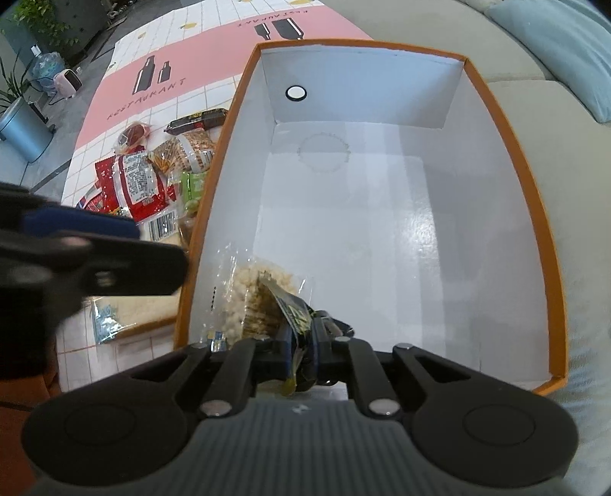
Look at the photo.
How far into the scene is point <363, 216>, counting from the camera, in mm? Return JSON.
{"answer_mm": 267}
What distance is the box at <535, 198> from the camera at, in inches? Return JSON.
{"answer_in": 5.5}
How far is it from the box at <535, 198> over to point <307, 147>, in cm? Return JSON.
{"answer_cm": 23.6}
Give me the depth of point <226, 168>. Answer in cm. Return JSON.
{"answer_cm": 17.9}
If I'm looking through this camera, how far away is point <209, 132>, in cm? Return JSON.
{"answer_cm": 33.1}
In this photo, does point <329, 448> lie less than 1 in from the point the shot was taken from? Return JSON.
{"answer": false}
